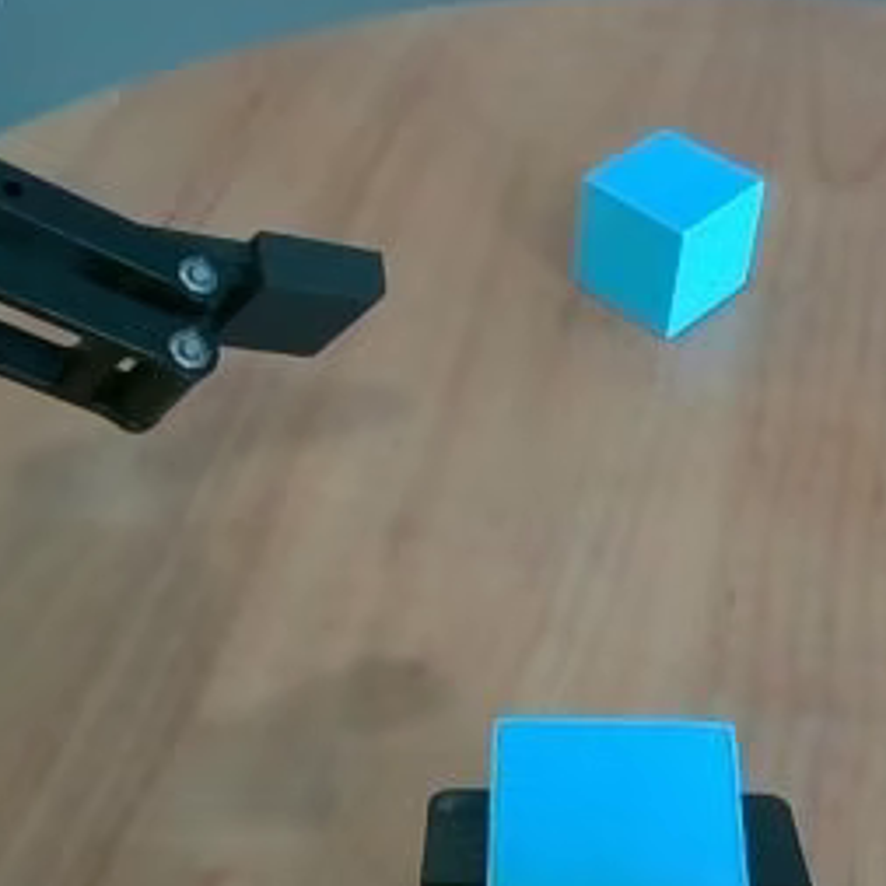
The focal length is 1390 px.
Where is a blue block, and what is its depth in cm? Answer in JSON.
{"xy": [670, 208], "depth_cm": 30.4}
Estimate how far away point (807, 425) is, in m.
0.303
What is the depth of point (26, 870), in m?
0.223
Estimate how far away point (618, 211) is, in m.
0.309
